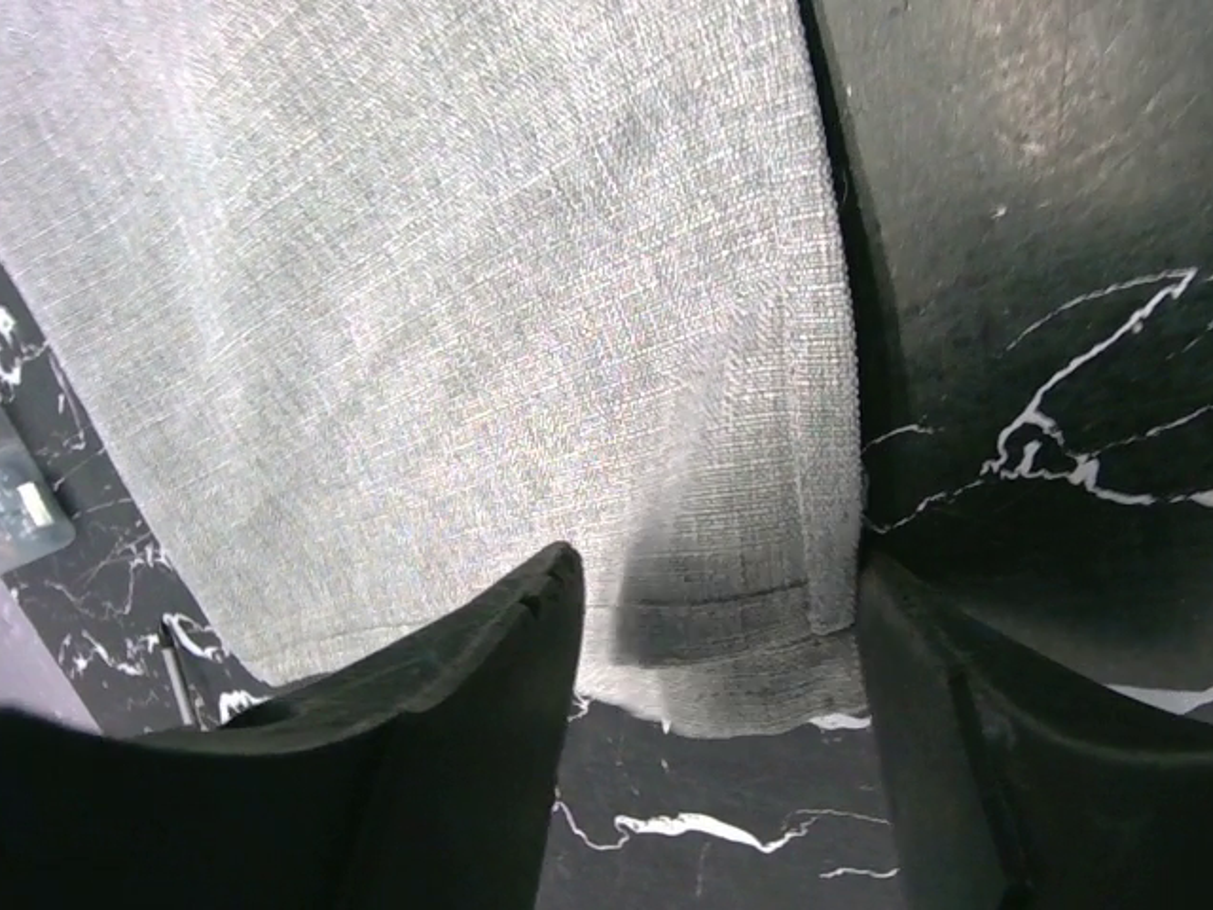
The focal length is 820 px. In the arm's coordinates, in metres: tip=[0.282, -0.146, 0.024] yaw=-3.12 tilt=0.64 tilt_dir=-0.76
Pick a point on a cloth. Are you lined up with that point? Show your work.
Cloth: pixel (417, 241)
Spot straight below the gripper: (735, 541)
Offset right in the image: about -0.076 m
Offset up in the image: about 0.049 m
Image right, in the arm's axes = (cos(yaw), sin(yaw)) = (cos(-3.12), sin(-3.12)) = (-1.000, -0.022)
Image up, in the arm's axes = (-sin(yaw), cos(yaw)) = (0.022, -1.000)
Move = offset right * image right + offset up * image up = -0.076 * (-1.000, -0.022) + 0.049 * (0.022, -1.000) = (0.077, -0.047) m
Goal = tip + move = (0.282, -0.146) + (0.077, -0.047) = (0.359, -0.193) m
Length of the move = sqrt(0.077^2 + (-0.047)^2) = 0.090 m
Lined up (within 0.02 m)? 0.090 >= 0.02, so no
